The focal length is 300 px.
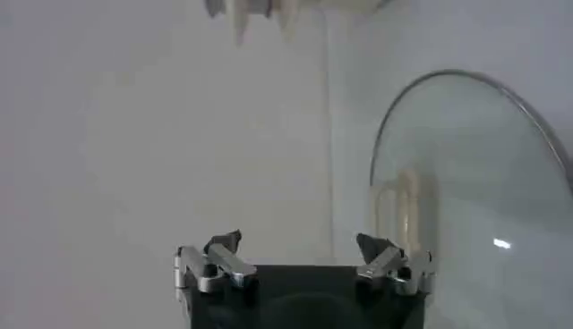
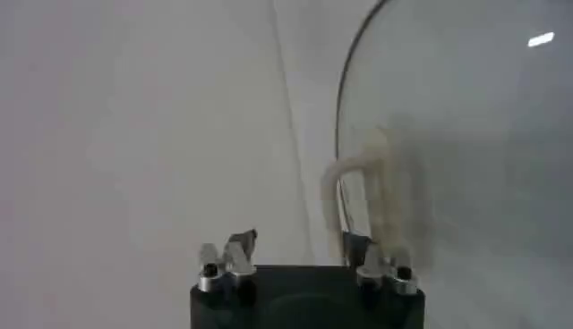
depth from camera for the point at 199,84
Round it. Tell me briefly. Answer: Maybe 52 cm.
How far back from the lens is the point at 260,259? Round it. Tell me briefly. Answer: Roughly 59 cm.
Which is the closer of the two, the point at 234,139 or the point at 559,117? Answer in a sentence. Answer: The point at 559,117 is closer.
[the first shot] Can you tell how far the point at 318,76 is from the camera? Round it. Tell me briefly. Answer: Roughly 64 cm from the viewpoint.
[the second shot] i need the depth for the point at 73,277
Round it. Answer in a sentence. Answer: That's 52 cm.
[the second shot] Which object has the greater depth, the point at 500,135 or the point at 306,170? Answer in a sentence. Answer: I'd go with the point at 306,170.
